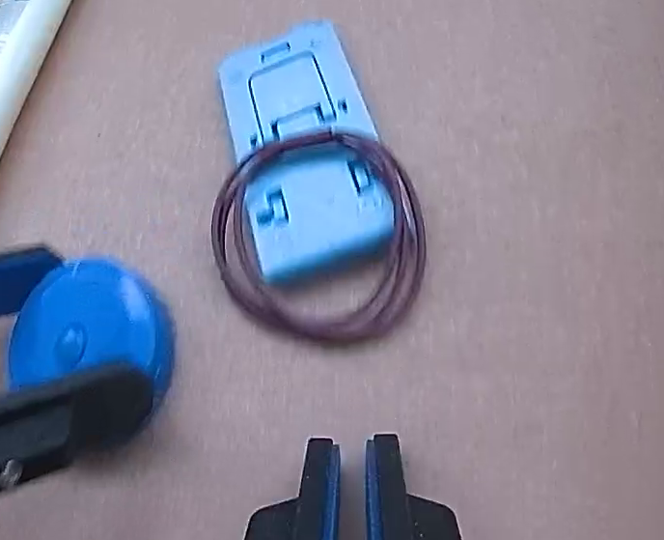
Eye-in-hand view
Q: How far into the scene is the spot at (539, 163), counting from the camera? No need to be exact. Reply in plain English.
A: 139mm or so.
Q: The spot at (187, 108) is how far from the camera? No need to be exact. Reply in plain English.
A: Depth: 174mm.
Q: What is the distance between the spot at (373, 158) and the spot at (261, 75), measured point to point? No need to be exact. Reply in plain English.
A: Best guess: 48mm.
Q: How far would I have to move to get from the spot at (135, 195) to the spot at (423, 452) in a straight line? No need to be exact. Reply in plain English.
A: roughly 108mm
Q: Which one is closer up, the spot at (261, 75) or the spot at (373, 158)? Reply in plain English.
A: Going with the spot at (373, 158).
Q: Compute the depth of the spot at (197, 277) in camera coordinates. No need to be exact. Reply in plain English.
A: The depth is 153mm.
